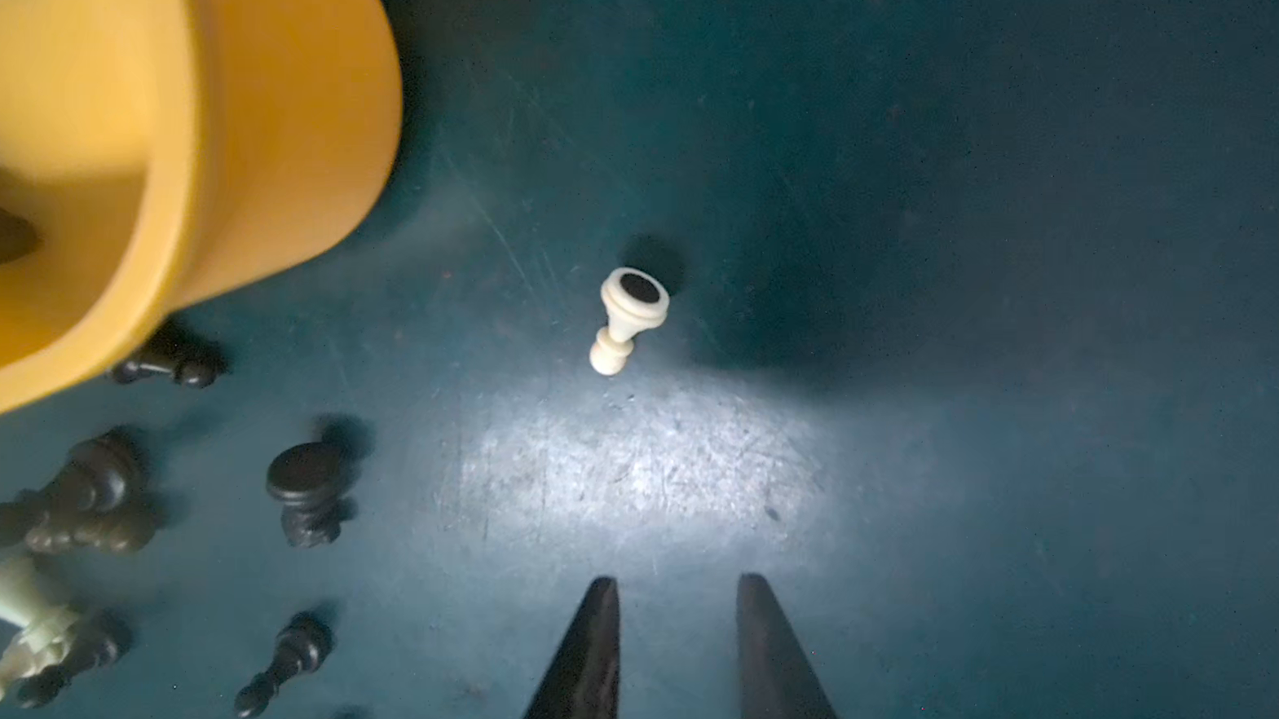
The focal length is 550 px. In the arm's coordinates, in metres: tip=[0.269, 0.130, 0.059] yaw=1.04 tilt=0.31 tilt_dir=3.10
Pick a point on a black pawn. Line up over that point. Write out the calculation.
Black pawn: at (306, 638)
Where the gripper would land: (691, 468)
Gap right in the image ≈ -0.118 m
Gap up in the image ≈ -0.059 m
Image right, in the arm's axes = (cos(yaw), sin(yaw)) = (cos(1.04), sin(1.04)) = (0.506, 0.862)
Image up, in the arm's axes = (-sin(yaw), cos(yaw)) = (-0.862, 0.506)
Move = gap right × image right + gap up × image up = -0.118 × (0.506, 0.862) + (-0.059) × (-0.862, 0.506) = (-0.009, -0.132) m
Target = tip + move = (0.269, 0.130) + (-0.009, -0.132) = (0.260, -0.002) m
Distance to move = √((-0.009)² + (-0.132)²) = 0.132 m
Lined up to begin with (within 0.02 m)? 0.132 ≥ 0.02, so no
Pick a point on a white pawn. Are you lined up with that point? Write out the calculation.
White pawn: at (632, 295)
Where the gripper would land: (691, 468)
Gap right in the image ≈ -0.013 m
Gap up in the image ≈ 0.046 m
Image right, in the arm's axes = (cos(yaw), sin(yaw)) = (cos(1.04), sin(1.04)) = (0.506, 0.862)
Image up, in the arm's axes = (-sin(yaw), cos(yaw)) = (-0.862, 0.506)
Move = gap right × image right + gap up × image up = -0.013 × (0.506, 0.862) + 0.046 × (-0.862, 0.506) = (-0.046, 0.012) m
Target = tip + move = (0.269, 0.130) + (-0.046, 0.012) = (0.223, 0.142) m
Distance to move = √((-0.046)² + 0.012²) = 0.048 m
Lined up (within 0.02 m)? 0.048 ≥ 0.02, so no
